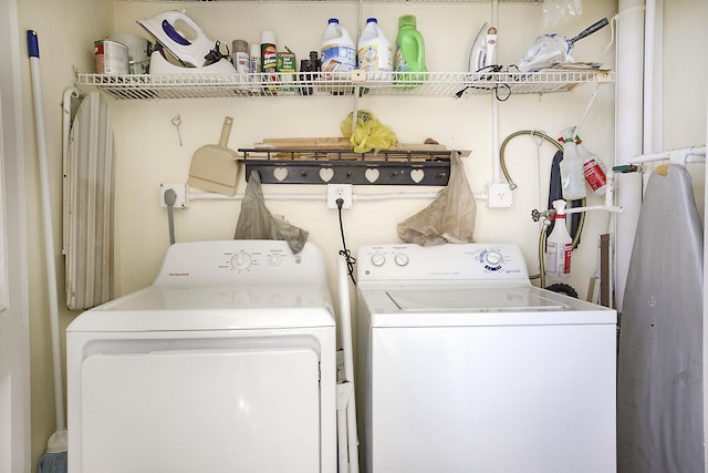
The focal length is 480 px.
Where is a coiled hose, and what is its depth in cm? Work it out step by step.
Location: (514, 186)
Edges: (520, 130), (544, 286)
Span in the image = √((544 - 520)² + (286 - 130)²) = 158 px
Real span ≈ 56.8 cm
Depth = focal length · real span / span in the image = 480 · 56.8 / 158 = 172.6 cm
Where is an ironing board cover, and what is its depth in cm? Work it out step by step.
Location: (89, 205)
Edges: (86, 307), (93, 92)
Span in the image = √((93 - 86)² + (307 - 92)²) = 215 px
Real span ≈ 65.0 cm
Depth = focal length · real span / span in the image = 480 · 65.0 / 215 = 145.1 cm
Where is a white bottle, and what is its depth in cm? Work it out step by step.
Location: (559, 245)
Edges: (558, 278), (560, 199)
Span in the image = √((560 - 558)² + (278 - 199)²) = 79 px
Real span ≈ 26.5 cm
Depth = focal length · real span / span in the image = 480 · 26.5 / 79 = 161.0 cm
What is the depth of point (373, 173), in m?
1.72
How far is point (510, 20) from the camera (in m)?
1.74
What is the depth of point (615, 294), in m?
1.66
